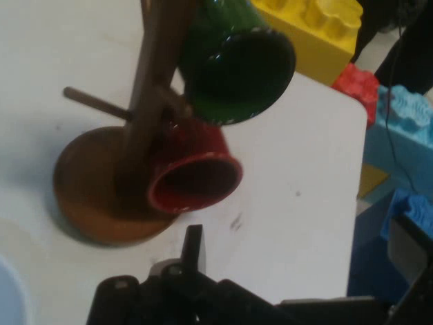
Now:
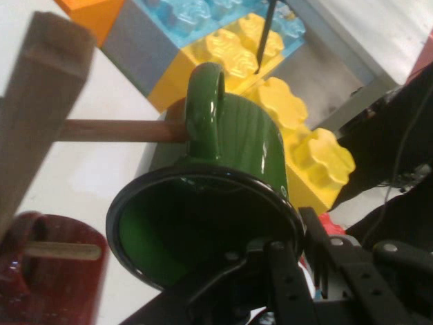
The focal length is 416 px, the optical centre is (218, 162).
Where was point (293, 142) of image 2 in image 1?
[301, 10]
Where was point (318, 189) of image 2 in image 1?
[338, 42]
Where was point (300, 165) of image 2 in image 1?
[315, 26]
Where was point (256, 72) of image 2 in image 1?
out of view
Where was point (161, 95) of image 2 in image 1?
hidden
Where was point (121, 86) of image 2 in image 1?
hidden
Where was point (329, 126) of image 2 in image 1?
out of view
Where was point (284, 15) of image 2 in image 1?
out of view
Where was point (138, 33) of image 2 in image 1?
out of view
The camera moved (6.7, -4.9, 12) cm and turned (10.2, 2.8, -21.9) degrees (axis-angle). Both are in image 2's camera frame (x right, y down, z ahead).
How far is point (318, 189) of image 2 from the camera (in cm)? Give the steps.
Match in image 1: (338, 42)
Lens distortion: small
Corrected for the turn = (338, 42) rotated by (-10.2, -2.8, 21.9) degrees = (335, 165)
Shift in y = 165 - 189 = -24 px
Pixels from centre = 165 - 162 = 3 px
Depth = (focal length * move down - pixels from centre * move ahead) / shift = (416 * (-4.9) - 3 * 12) / (-24) = (-2038.4 - 36) / (-24) = -2074.4 / (-24) = 86.4 cm
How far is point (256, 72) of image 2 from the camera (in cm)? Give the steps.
Match in image 1: out of view, so can't triangulate
Estimated depth ~ 95.1 cm
